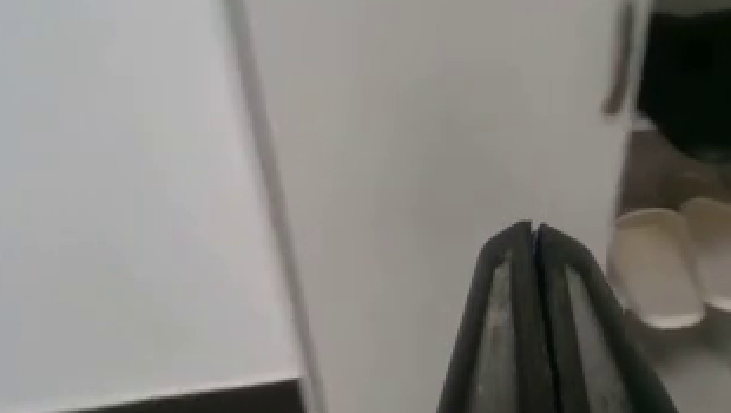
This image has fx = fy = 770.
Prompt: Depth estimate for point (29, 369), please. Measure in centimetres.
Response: 96.0 cm.

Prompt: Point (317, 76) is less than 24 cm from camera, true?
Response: Nope.

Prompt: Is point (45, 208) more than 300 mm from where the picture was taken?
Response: Yep.

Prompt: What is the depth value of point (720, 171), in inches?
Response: 32.9 in.

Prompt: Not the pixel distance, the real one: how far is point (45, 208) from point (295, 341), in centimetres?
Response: 38.8 cm.

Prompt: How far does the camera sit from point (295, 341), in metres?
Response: 0.560 m.

